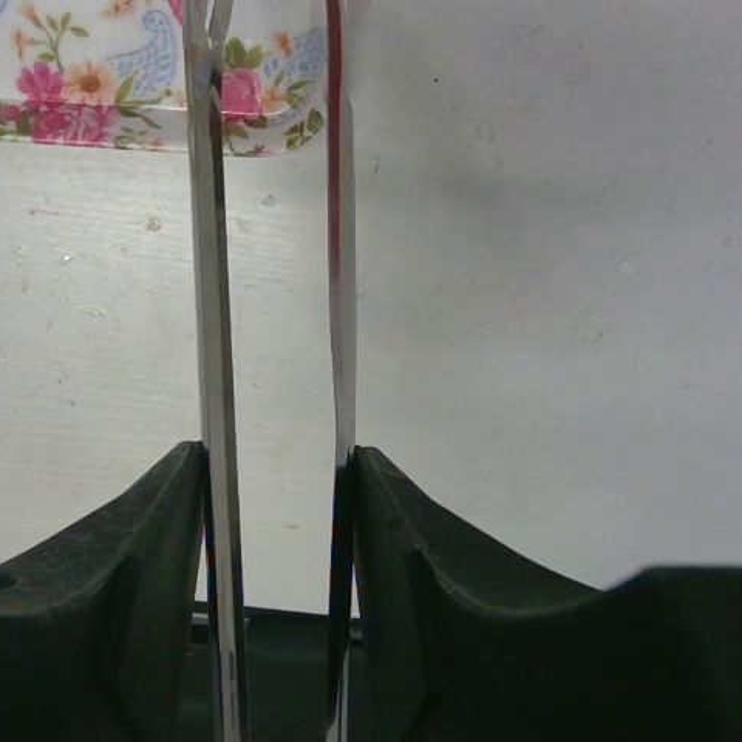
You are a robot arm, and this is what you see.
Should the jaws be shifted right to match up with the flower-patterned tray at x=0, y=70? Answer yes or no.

no

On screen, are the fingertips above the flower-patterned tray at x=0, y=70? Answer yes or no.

no

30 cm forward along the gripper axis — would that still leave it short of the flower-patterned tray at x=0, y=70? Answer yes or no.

no

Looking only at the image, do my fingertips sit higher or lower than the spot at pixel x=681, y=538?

higher

